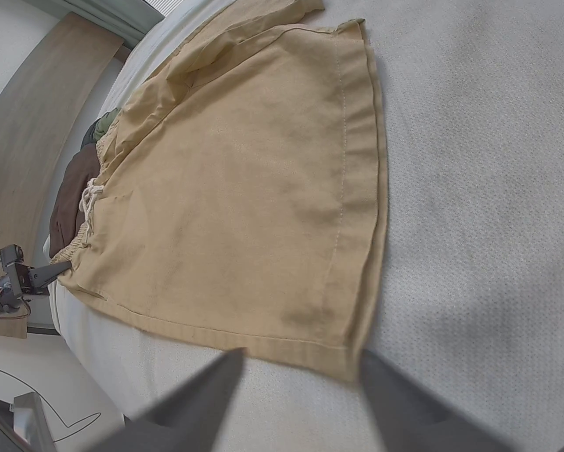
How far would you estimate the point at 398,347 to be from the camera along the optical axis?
85mm

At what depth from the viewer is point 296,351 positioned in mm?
110

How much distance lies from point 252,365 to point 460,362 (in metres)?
0.109

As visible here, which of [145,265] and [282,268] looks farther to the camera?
[145,265]

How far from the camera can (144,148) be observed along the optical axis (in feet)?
0.885

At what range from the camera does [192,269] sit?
0.172 meters

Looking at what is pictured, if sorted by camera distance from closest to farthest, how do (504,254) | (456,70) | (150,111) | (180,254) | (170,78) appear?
1. (504,254)
2. (456,70)
3. (180,254)
4. (170,78)
5. (150,111)

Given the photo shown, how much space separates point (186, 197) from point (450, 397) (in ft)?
0.753

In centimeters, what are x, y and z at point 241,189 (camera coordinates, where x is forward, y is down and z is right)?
(16.3, -2.6, -3.0)

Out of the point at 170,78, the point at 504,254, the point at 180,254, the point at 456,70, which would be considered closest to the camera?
the point at 504,254

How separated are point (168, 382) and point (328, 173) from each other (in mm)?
206

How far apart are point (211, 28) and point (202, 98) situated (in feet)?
0.655

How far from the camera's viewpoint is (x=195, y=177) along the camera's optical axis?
0.200 m

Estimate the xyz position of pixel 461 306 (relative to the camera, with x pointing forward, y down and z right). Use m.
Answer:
(0.074, 0.033, 0.074)

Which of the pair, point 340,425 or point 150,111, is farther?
point 150,111

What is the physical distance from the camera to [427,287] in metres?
0.084

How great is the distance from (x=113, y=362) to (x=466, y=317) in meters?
0.357

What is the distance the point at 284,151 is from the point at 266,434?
179 mm

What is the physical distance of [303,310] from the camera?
0.114m

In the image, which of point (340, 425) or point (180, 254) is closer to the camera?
point (340, 425)

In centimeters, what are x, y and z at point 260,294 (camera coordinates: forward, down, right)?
(13.1, 4.0, -1.3)

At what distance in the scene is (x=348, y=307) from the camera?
0.101m

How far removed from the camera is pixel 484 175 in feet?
0.260
